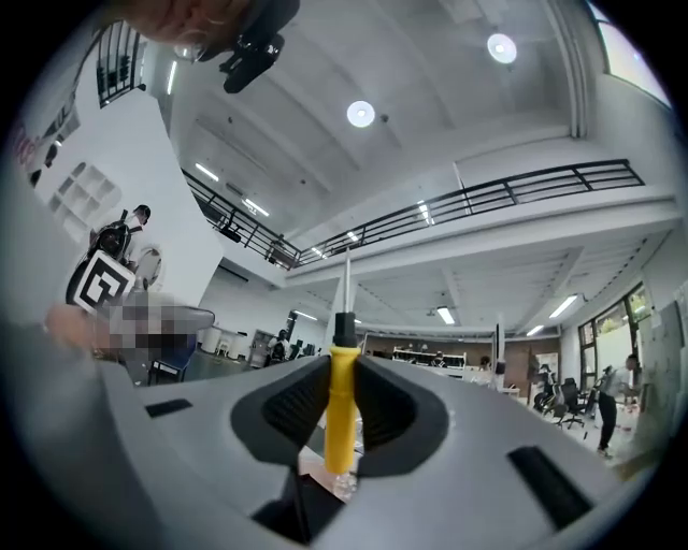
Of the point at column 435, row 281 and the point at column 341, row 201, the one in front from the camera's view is the point at column 435, row 281.
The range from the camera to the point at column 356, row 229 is 3.60 meters.
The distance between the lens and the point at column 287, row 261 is 4.88 meters.
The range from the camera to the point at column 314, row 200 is 6.40 meters.
